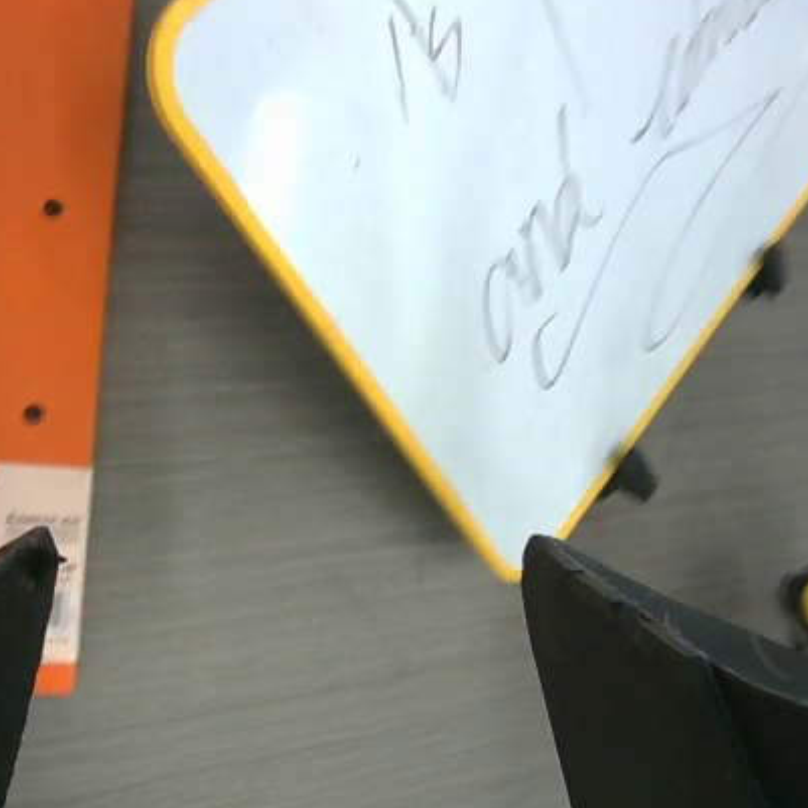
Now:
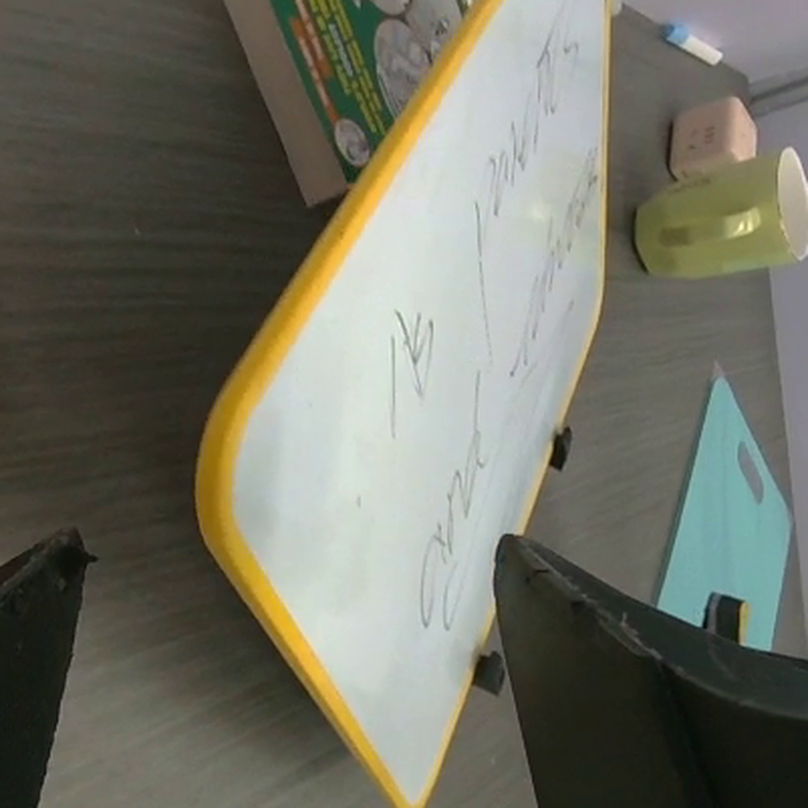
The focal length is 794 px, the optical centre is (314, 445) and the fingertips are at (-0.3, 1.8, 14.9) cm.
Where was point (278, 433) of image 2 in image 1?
[226, 51]
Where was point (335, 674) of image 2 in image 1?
[347, 331]
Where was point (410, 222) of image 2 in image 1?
out of view
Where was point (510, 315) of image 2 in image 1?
[623, 66]
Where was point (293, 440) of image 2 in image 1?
[249, 66]
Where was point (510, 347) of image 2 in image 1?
[631, 105]
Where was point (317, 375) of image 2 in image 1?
[276, 17]
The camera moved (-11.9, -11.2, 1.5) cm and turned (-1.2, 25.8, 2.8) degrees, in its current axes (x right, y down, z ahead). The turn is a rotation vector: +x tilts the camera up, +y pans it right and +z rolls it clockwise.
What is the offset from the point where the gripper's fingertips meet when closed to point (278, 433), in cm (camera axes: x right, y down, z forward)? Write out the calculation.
Same point in image 1: (226, 51)
Lens distortion: small
Without the rotation = (226, 51) rotated by (1.2, -25.8, -2.8) degrees = (-214, -29)
Disparity in x = -214 - 278 = -492 px
Pixels from centre = -214 - 314 = -528 px
Depth = (focal length * move right - pixels from centre * move ahead) / disparity = (794 * (-11.9) - (-528) * 1.5) / (-492) = (-9448.6 - (-792)) / (-492) = -8656.6 / (-492) = 17.6 cm
Right of the camera = (x - centre x) * depth / focal length = (278 - 314) * 17.6 / 794 = -0.8 cm
Down from the camera = (y - centre y) * depth / focal length = (433 - 445) * 17.6 / 794 = -0.3 cm
Offset = (right, down, depth) - fingertips = (-0.8, -0.3, 17.6) - (-0.3, 1.8, 14.9) = (-0.5, -2.1, 2.7) cm
Between the fingers? no
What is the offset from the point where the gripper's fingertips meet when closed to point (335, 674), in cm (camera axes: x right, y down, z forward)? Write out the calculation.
Same point in image 1: (347, 331)
Lens distortion: small
Without the rotation = (347, 331) rotated by (1.2, -25.8, -2.8) degrees = (-37, 310)
Disparity in x = -37 - 335 = -372 px
Pixels from centre = -37 - 314 = -351 px
Depth = (focal length * move right - pixels from centre * move ahead) / disparity = (794 * (-11.9) - (-351) * 1.5) / (-372) = (-9448.6 - (-526.5)) / (-372) = -8922.1 / (-372) = 24.0 cm
Right of the camera = (x - centre x) * depth / focal length = (335 - 314) * 24.0 / 794 = 0.6 cm
Down from the camera = (y - centre y) * depth / focal length = (674 - 445) * 24.0 / 794 = 6.9 cm
Offset = (right, down, depth) - fingertips = (0.6, 6.9, 24.0) - (-0.3, 1.8, 14.9) = (0.9, 5.1, 9.1) cm
Between the fingers? no
